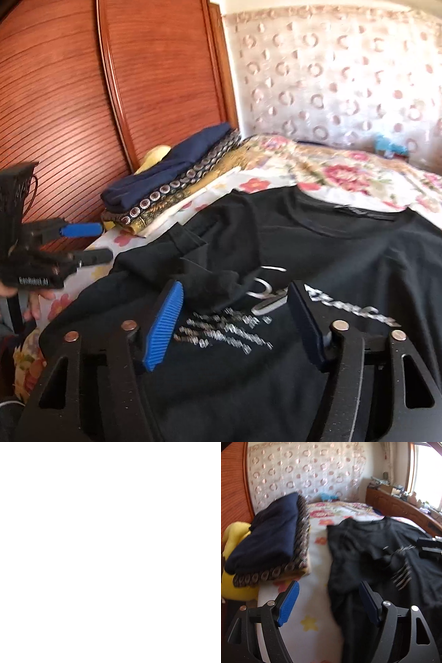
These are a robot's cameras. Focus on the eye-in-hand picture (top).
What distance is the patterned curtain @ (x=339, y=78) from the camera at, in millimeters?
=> ~1303mm
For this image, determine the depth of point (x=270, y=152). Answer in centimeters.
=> ~114.1cm
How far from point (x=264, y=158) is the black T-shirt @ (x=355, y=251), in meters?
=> ~0.952m
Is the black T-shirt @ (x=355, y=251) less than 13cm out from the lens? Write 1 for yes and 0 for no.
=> 0
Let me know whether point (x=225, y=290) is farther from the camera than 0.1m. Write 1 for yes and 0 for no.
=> 1
